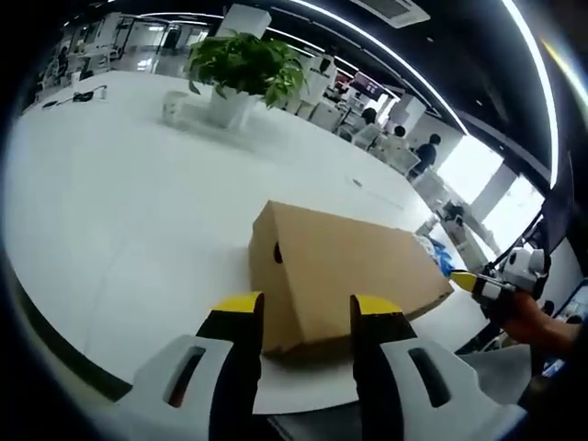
distance camera the spot at (245,152) -> 45.5 cm
distance camera the spot at (241,131) -> 53.5 cm
distance camera the spot at (335,248) -> 19.6 cm
